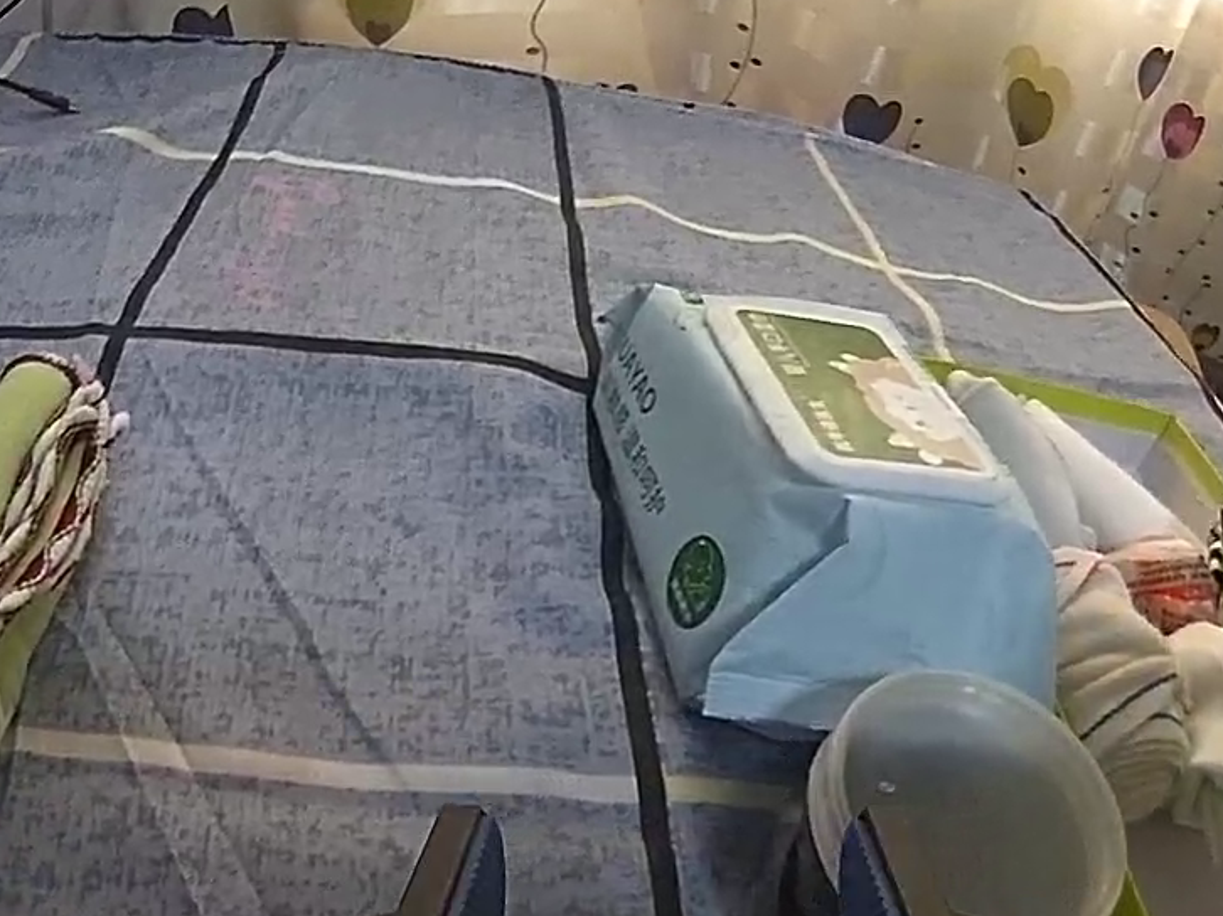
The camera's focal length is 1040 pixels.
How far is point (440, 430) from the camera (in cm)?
31.6
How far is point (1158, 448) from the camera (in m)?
0.415
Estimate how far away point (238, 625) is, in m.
0.247
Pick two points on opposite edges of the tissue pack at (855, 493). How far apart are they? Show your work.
True size ≈ 10.5 cm
Opposite edges: (627, 523), (1006, 474)
Size in the image = √((1006 − 627)² + (523 − 474)²) = 382 px
